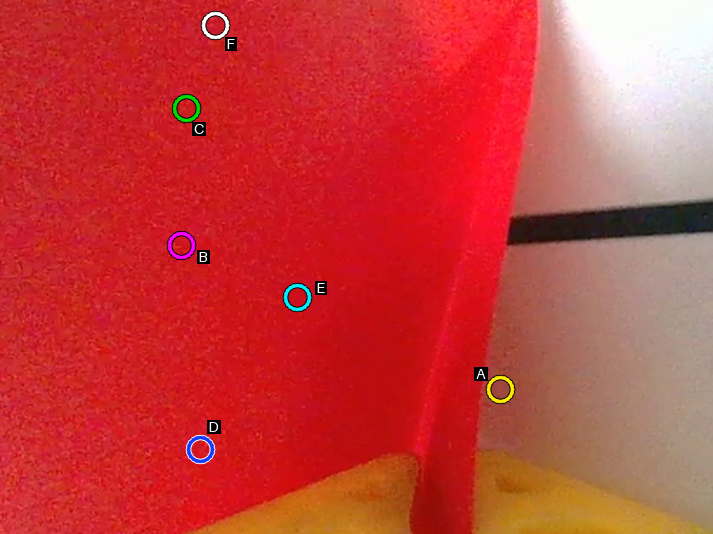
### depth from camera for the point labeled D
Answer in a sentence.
Seen from the camera, the point labeled D lies at a depth of 11 centimeters.

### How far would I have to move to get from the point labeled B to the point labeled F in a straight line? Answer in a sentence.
distance from the point labeled B to the point labeled F is roughly 3 centimeters

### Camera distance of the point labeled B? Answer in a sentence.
Looking through the camera, the point labeled B is about 11 centimeters away.

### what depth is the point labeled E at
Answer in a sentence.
The range from the camera to the point labeled E is 11 centimeters.

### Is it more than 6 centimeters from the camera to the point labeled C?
yes

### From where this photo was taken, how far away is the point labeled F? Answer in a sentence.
Measured from the camera, the point labeled F is 10 centimeters away.

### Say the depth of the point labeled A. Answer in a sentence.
From the lens, the point labeled A is about 10 centimeters away.

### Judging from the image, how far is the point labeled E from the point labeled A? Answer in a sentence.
A straight line from the point labeled E to the point labeled A would be 3 centimeters long.

